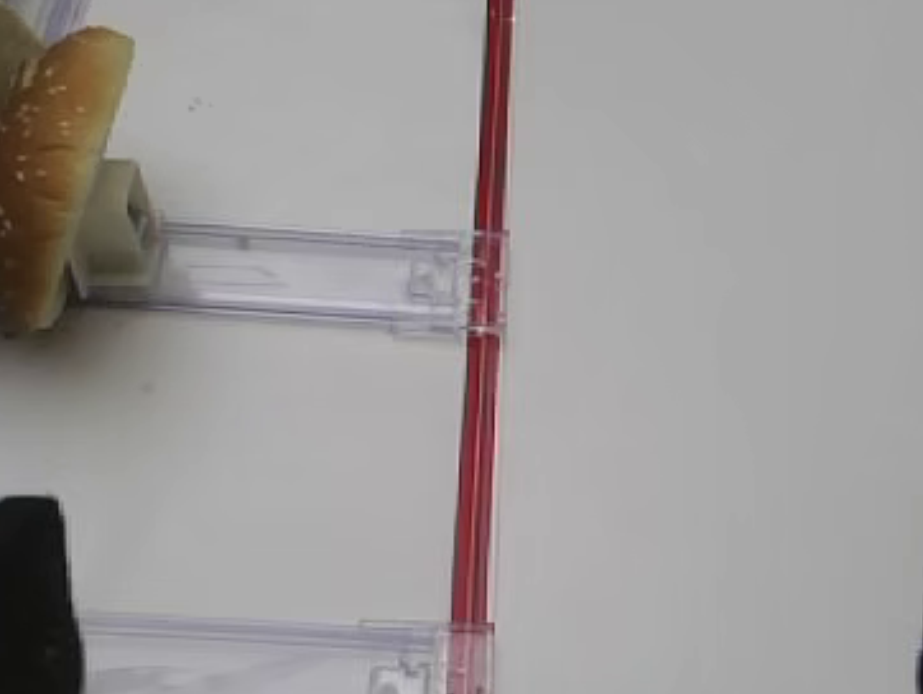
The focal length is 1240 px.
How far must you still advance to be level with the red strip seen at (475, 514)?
21.1 centimeters.
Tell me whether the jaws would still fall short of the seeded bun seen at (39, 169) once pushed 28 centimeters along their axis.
Nope.
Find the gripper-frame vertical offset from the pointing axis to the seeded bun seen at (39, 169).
Down: 2.6 centimeters.
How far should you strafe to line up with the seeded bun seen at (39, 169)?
Left: 11.9 centimeters.
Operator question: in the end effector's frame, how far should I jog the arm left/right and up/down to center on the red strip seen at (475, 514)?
Left: 0.6 centimeters, down: 13.1 centimeters.
